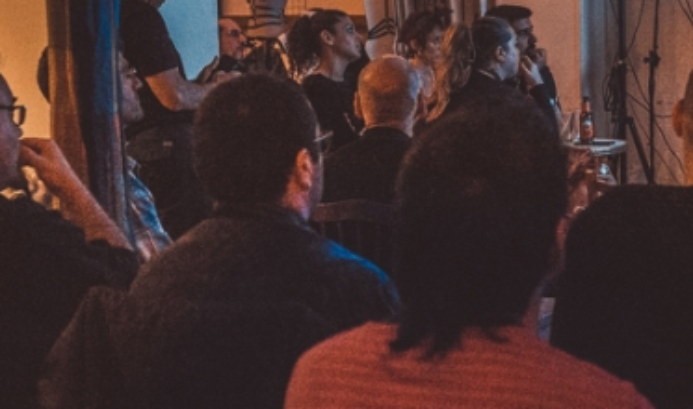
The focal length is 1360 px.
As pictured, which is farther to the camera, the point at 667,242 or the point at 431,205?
the point at 667,242

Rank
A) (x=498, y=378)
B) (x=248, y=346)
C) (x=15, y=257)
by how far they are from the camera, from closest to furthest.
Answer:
(x=498, y=378)
(x=248, y=346)
(x=15, y=257)

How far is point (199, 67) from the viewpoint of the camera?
5.70 m

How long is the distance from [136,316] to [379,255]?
5.01 ft

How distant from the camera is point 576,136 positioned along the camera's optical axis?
20.7ft

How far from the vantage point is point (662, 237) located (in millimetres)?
1952

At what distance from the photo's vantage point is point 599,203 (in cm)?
201

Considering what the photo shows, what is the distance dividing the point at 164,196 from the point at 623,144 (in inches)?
117

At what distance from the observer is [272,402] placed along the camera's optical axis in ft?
5.97

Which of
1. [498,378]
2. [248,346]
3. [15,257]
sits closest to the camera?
[498,378]

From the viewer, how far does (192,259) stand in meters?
1.89

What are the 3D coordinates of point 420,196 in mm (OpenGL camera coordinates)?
(84, 10, -1528)

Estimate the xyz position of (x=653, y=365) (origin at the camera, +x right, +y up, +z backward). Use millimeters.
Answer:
(452, -237, -1991)

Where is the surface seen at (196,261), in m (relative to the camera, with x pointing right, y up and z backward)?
(-0.21, -0.08, -1.89)

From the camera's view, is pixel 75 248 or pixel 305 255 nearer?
pixel 305 255

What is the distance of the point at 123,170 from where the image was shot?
3.45 metres

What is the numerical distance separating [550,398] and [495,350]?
0.29 feet

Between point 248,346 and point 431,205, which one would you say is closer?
point 431,205

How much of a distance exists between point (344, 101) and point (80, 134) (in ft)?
5.13

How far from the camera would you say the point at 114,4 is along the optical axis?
3.39m

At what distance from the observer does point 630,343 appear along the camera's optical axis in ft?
6.55

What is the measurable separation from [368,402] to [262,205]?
576 millimetres

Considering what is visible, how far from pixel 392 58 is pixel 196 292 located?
200 cm
